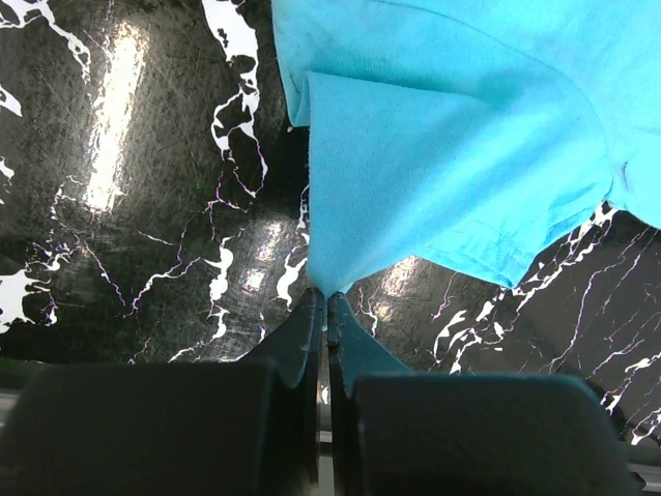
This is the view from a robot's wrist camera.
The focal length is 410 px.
Depth-wise, which is further back, the spot at (x=72, y=237) or the spot at (x=46, y=431)? the spot at (x=72, y=237)
Please determine whether the spot at (x=135, y=166) is closer to the camera than the spot at (x=470, y=313). yes
How far into the scene is the spot at (x=337, y=220), counting from the camera? about 14.9 cm
Need depth of the spot at (x=193, y=297) from the camera. about 19.9 cm
